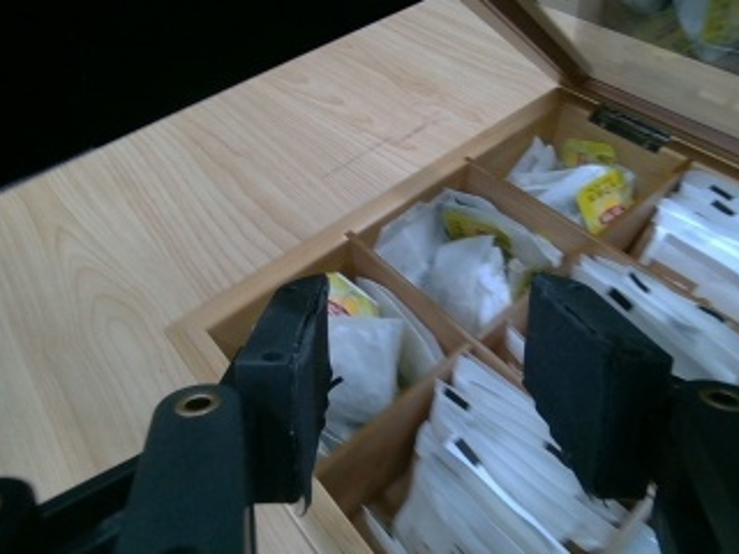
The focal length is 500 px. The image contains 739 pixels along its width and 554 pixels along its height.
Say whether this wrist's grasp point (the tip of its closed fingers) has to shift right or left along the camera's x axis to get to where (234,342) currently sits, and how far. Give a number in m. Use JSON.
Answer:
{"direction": "left", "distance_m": 0.063}

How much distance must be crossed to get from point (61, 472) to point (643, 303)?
0.841 ft

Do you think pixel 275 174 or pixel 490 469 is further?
pixel 275 174

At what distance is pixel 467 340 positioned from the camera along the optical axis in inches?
6.76

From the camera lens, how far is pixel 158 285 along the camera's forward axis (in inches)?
11.74

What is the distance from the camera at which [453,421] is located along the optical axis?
157 mm

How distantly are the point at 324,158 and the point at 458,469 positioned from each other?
0.261 meters

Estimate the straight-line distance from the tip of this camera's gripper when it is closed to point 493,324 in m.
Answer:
0.071

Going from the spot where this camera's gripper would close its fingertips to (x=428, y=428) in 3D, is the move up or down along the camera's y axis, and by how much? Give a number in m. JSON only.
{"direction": "down", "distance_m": 0.041}

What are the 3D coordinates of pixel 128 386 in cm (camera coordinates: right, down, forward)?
(-12.2, 5.6, 25.7)

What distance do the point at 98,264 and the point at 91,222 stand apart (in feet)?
0.134

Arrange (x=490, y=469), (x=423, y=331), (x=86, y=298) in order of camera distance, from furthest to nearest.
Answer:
(x=86, y=298) → (x=423, y=331) → (x=490, y=469)

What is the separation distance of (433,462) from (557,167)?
0.560 ft

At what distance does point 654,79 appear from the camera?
0.202m

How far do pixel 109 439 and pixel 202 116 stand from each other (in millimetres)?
266

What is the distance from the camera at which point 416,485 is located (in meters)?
0.153

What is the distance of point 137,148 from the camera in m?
0.387

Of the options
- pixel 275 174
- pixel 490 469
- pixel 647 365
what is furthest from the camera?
pixel 275 174

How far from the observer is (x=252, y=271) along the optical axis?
0.299 metres

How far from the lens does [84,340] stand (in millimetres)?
278

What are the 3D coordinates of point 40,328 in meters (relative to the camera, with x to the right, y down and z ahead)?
(-0.184, 0.029, 0.285)

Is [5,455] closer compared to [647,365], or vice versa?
[647,365]

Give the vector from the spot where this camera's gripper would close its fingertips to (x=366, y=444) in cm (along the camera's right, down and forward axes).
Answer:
(-1.3, 4.6, 4.5)

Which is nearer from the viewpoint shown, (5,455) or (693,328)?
(693,328)

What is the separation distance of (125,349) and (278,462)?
228 millimetres

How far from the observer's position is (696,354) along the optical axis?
0.523 ft

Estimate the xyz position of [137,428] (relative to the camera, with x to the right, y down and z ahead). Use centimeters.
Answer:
(-11.1, 7.2, 24.3)
